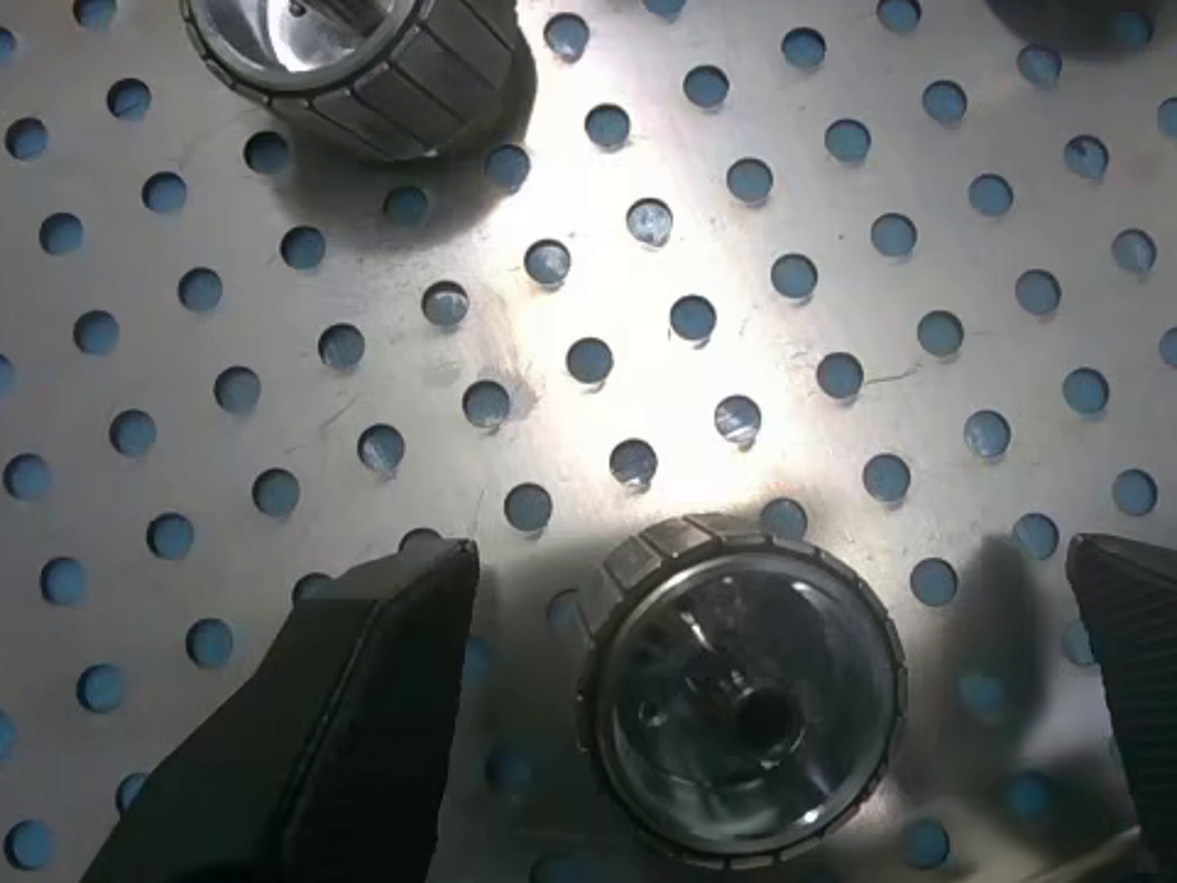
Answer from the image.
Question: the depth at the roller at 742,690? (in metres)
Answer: 0.093

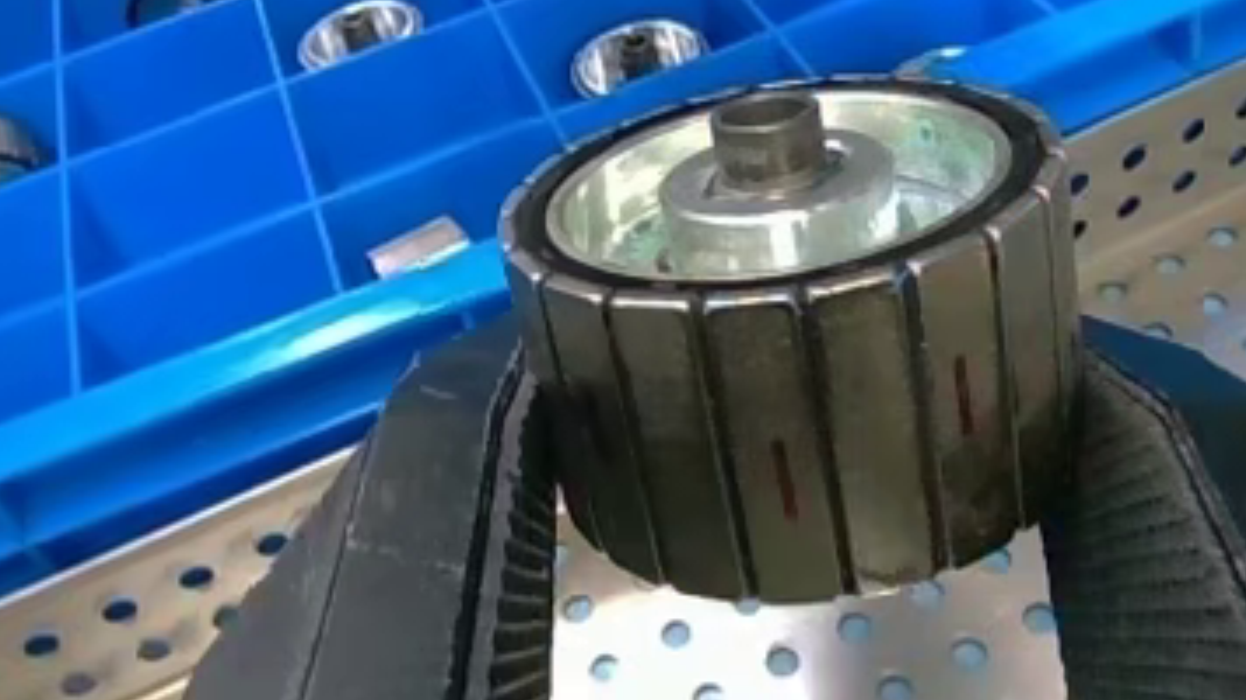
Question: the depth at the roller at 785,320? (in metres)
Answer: 0.076

